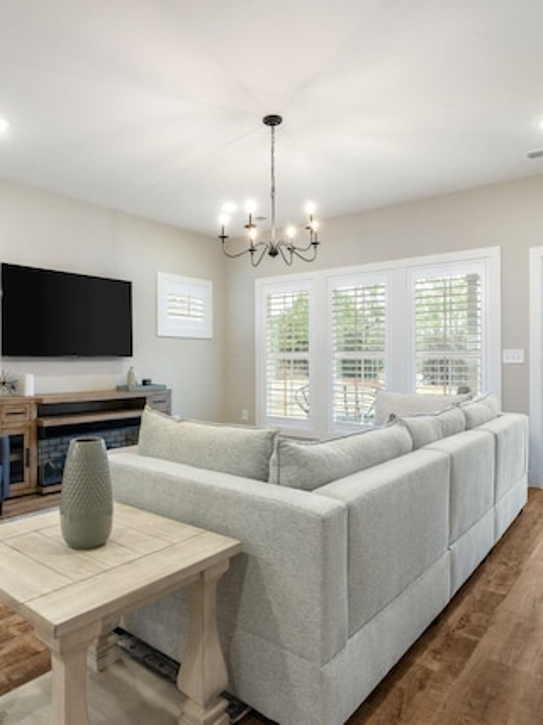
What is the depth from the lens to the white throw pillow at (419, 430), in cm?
243.2
